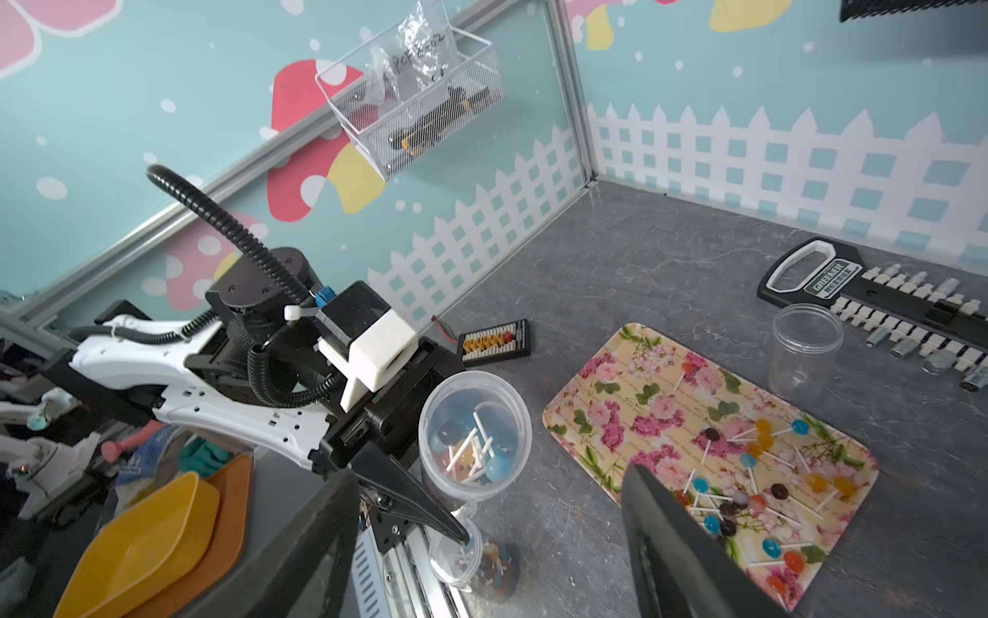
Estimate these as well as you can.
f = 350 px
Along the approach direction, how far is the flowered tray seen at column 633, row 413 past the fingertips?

29.7 cm more.

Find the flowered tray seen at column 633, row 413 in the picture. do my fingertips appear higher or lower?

In the picture, the fingertips appear lower than the flowered tray seen at column 633, row 413.

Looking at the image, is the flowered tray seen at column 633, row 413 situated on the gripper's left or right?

Right, no doubt.

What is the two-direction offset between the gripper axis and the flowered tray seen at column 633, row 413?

The gripper should go 19.8 cm to the right and 25.2 cm down.

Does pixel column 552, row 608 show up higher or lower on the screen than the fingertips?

Pixel column 552, row 608 is lower in the camera image.

